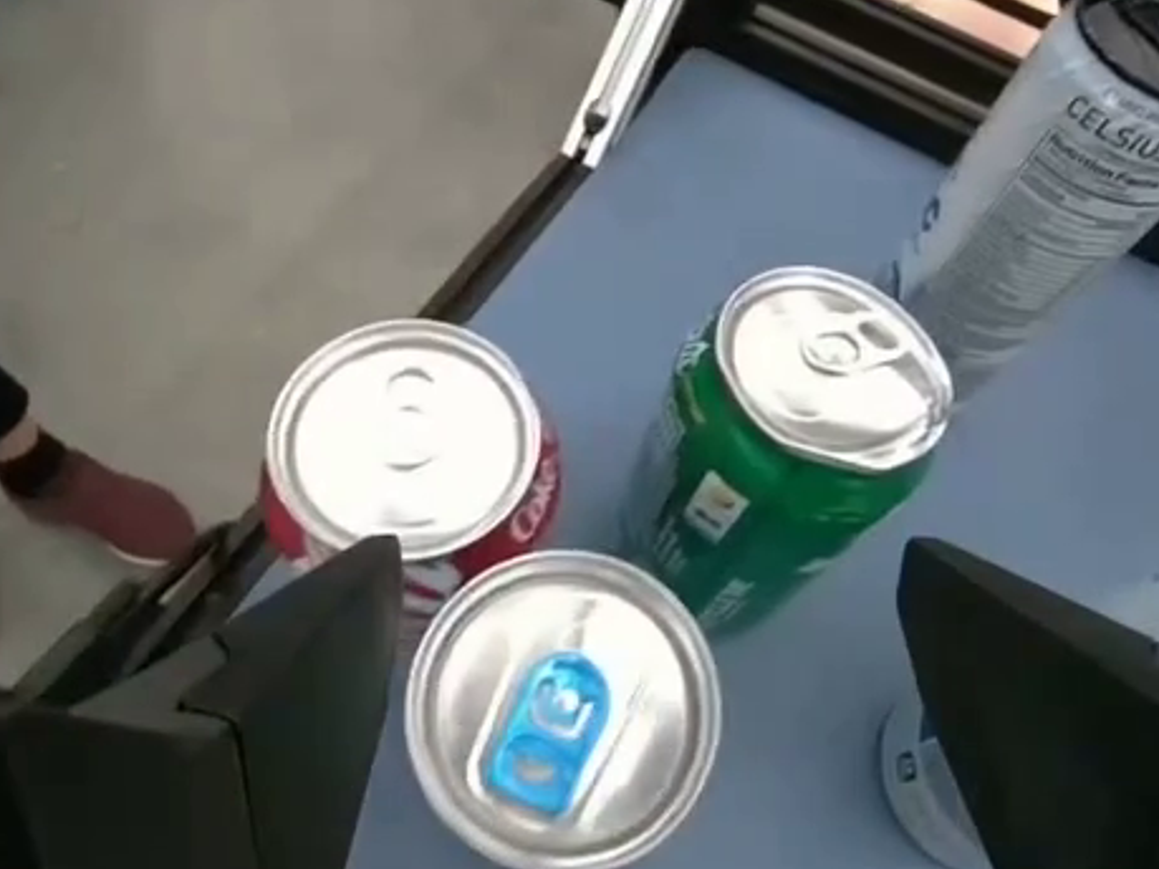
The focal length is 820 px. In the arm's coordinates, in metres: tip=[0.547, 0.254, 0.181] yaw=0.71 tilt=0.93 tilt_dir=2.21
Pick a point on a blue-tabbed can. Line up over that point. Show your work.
Blue-tabbed can: at (561, 713)
Where the gripper would land: (621, 658)
Gap right in the image ~ -0.010 m
Gap up in the image ~ -0.010 m
Image right, in the arm's axes = (cos(yaw), sin(yaw)) = (cos(0.71), sin(0.71)) = (0.758, 0.652)
Image up, in the arm's axes = (-sin(yaw), cos(yaw)) = (-0.652, 0.758)
Move = gap right * image right + gap up * image up = -0.010 * (0.758, 0.652) + (-0.010) * (-0.652, 0.758) = (-0.001, -0.014) m
Goal = tip + move = (0.547, 0.254) + (-0.001, -0.014) = (0.546, 0.240) m
Length of the move = sqrt((-0.001)**2 + (-0.014)**2) = 0.014 m
Lined up before the move (within 0.02 m)? 0.014 < 0.02, so yes
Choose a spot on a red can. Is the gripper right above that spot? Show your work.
Red can: at (402, 445)
Where the gripper would land: (621, 658)
Gap right in the image ~ -0.041 m
Gap up in the image ~ 0.041 m
Image right, in the arm's axes = (cos(yaw), sin(yaw)) = (cos(0.71), sin(0.71)) = (0.758, 0.652)
Image up, in the arm's axes = (-sin(yaw), cos(yaw)) = (-0.652, 0.758)
Move = gap right * image right + gap up * image up = -0.041 * (0.758, 0.652) + 0.041 * (-0.652, 0.758) = (-0.058, 0.004) m
Goal = tip + move = (0.547, 0.254) + (-0.058, 0.004) = (0.489, 0.258) m
Length of the move = sqrt((-0.058)**2 + 0.004**2) = 0.058 m
Lined up (within 0.02 m)? 0.058 >= 0.02, so no
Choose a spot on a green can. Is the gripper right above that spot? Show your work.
Green can: at (806, 428)
Where the gripper would land: (621, 658)
Gap right in the image ~ 0.043 m
Gap up in the image ~ 0.053 m
Image right, in the arm's axes = (cos(yaw), sin(yaw)) = (cos(0.71), sin(0.71)) = (0.758, 0.652)
Image up, in the arm's axes = (-sin(yaw), cos(yaw)) = (-0.652, 0.758)
Move = gap right * image right + gap up * image up = 0.043 * (0.758, 0.652) + 0.053 * (-0.652, 0.758) = (-0.002, 0.068) m
Goal = tip + move = (0.547, 0.254) + (-0.002, 0.068) = (0.545, 0.322) m
Length of the move = sqrt((-0.002)**2 + 0.068**2) = 0.068 m
Lined up (within 0.02 m)? 0.068 >= 0.02, so no
